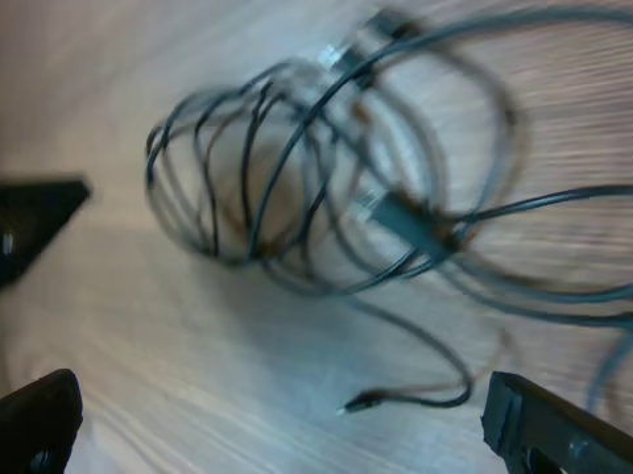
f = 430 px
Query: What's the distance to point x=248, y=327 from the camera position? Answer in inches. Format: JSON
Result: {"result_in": 11.9}
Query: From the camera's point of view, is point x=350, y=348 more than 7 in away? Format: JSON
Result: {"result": true}
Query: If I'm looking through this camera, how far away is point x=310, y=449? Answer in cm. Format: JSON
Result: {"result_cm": 28.0}
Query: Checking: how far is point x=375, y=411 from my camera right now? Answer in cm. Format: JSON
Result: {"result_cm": 24.5}
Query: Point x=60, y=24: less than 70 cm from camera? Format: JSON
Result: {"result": true}
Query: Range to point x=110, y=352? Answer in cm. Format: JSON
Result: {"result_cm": 44.6}
